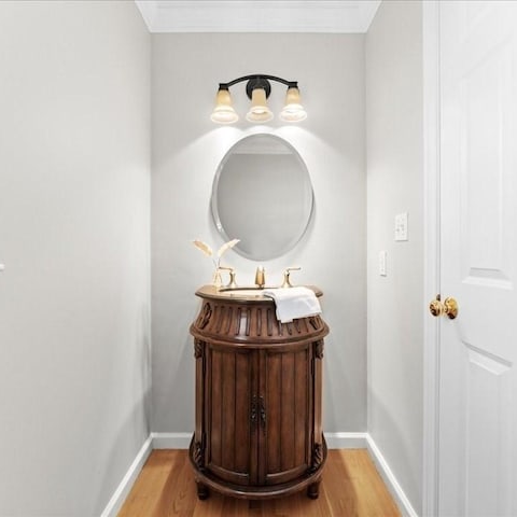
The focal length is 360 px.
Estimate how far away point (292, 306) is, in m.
1.545
